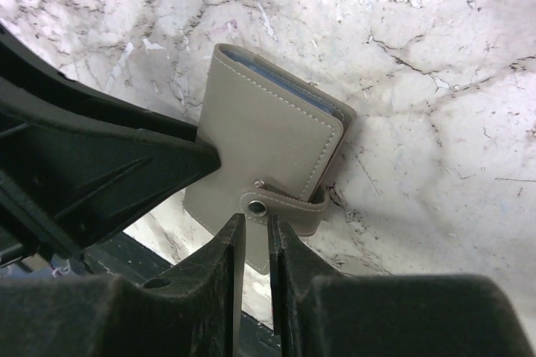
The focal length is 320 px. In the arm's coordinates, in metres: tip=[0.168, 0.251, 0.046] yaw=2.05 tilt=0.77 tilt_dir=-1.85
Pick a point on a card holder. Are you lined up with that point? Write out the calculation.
Card holder: at (273, 124)
Spot straight below the gripper: (266, 214)
Error right in the image ~ -0.001 m
Error up in the image ~ 0.041 m
Image right, in the arm's axes = (cos(yaw), sin(yaw)) = (cos(2.05), sin(2.05)) = (-0.461, 0.887)
Image up, in the arm's axes = (-sin(yaw), cos(yaw)) = (-0.887, -0.461)
Move = error right * image right + error up * image up = -0.001 * (-0.461, 0.887) + 0.041 * (-0.887, -0.461) = (-0.036, -0.020) m
New position = tip + move = (0.168, 0.251) + (-0.036, -0.020) = (0.132, 0.231) m
Distance to move = sqrt((-0.036)**2 + (-0.020)**2) = 0.041 m
Lined up (within 0.02 m)? 0.041 >= 0.02, so no
